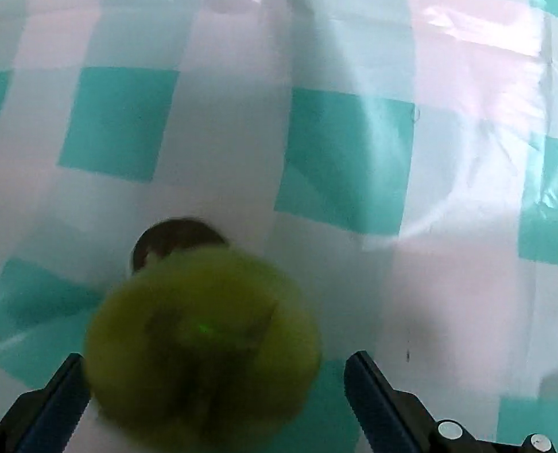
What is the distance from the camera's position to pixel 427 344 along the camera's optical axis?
0.124m

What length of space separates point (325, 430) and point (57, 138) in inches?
7.15

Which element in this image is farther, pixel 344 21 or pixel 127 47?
pixel 127 47

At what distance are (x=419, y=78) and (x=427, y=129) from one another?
0.068ft

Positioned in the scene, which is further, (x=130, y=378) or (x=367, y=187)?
(x=367, y=187)

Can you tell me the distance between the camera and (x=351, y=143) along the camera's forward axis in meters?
0.139

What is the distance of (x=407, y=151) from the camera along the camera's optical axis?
0.134 m

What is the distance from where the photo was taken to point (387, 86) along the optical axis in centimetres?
12.9

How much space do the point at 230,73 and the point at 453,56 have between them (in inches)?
3.80

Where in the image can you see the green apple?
(204,348)

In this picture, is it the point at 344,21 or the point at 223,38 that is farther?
the point at 223,38

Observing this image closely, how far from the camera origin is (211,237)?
0.139 meters

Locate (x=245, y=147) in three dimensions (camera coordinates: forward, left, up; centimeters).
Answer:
(15.1, 1.4, 3.4)

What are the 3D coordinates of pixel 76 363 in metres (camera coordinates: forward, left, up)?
(0.086, 0.059, -0.040)

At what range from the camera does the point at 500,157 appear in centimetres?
12.6

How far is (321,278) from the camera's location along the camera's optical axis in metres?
0.142

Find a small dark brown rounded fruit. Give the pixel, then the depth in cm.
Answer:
(175, 237), 13.3 cm

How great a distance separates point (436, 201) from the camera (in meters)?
0.137

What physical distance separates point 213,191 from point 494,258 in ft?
0.413
